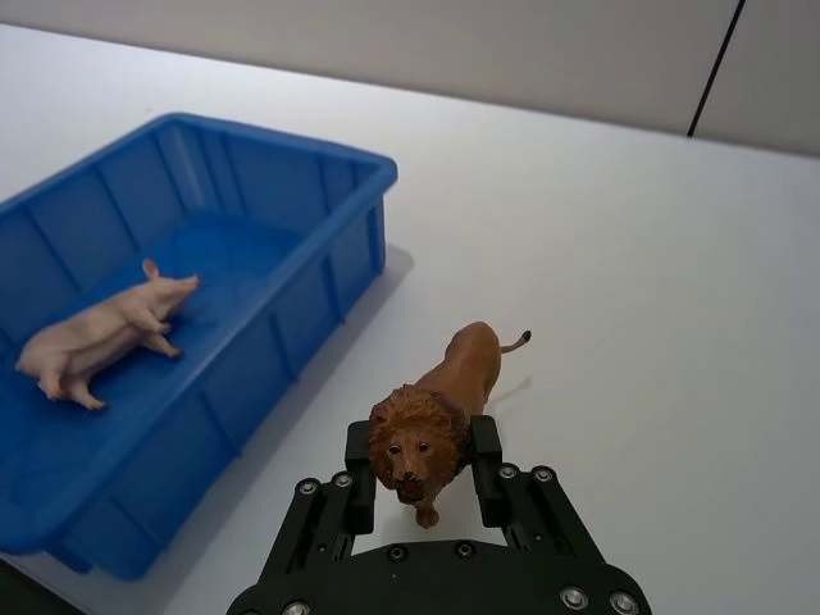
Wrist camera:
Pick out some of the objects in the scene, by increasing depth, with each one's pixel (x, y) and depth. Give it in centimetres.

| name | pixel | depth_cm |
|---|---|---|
| pink pig figurine | [63, 356] | 24.1 |
| blue plastic bin | [283, 233] | 35.1 |

